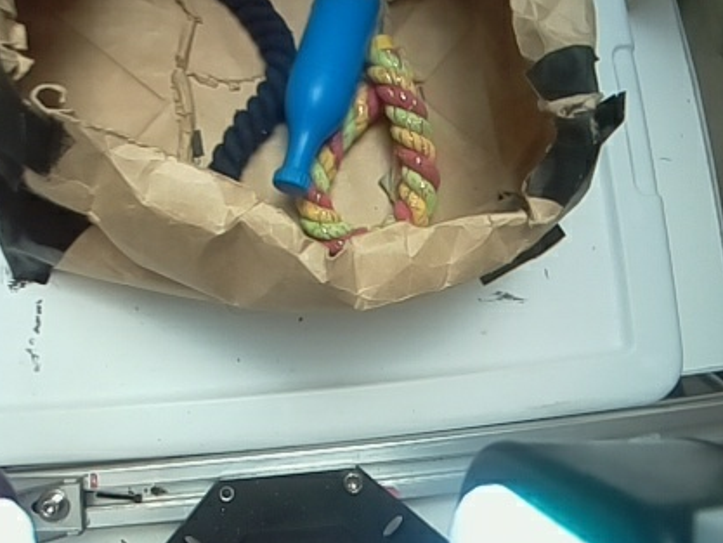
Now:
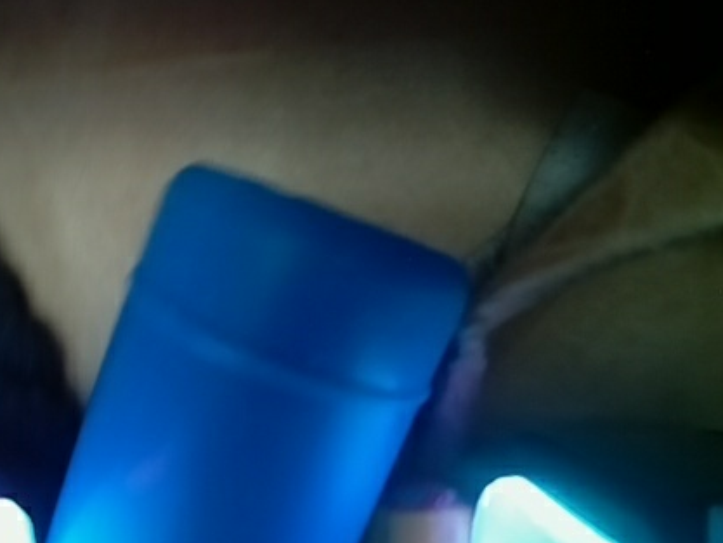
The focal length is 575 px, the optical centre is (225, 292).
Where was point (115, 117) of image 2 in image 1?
out of view
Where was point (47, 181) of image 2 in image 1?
out of view
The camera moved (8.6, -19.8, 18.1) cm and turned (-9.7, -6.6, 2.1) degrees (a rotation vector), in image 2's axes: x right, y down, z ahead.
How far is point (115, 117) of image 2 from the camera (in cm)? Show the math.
Same point in image 1: out of view, so can't triangulate
Depth: about 8.3 cm
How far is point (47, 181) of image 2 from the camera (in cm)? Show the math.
Same point in image 1: out of view, so can't triangulate
Depth: about 8.6 cm
